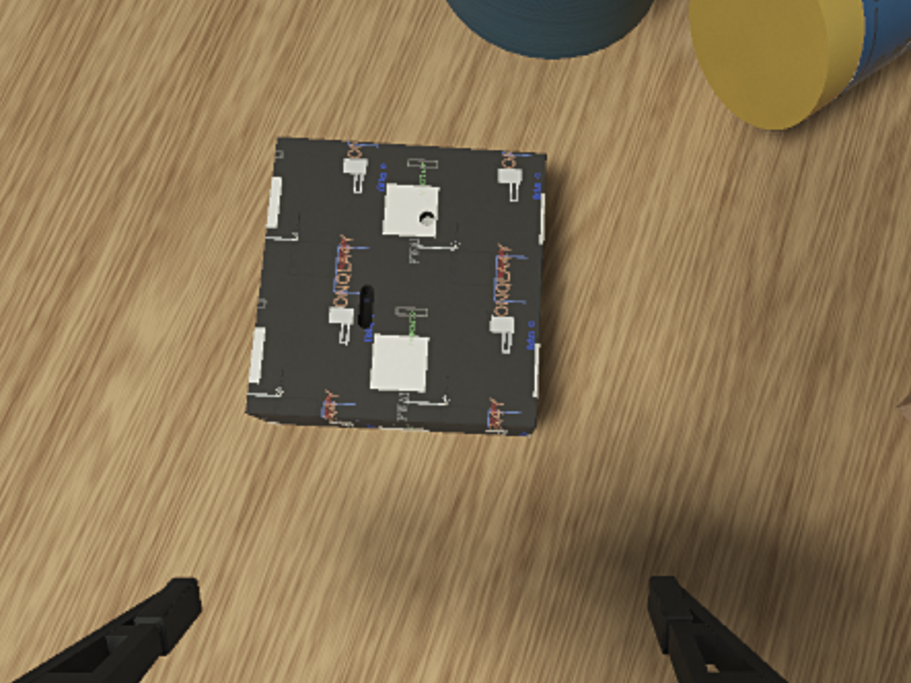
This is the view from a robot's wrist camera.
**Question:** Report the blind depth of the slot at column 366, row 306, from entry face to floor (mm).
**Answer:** roughly 7 mm

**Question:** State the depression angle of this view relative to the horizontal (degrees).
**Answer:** roughly 75°

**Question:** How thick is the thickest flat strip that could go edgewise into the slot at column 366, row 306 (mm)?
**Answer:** roughly 5 mm

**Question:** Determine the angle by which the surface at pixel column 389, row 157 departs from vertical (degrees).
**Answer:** roughly 90°

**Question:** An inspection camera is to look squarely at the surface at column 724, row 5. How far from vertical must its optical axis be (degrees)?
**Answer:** roughly 90°

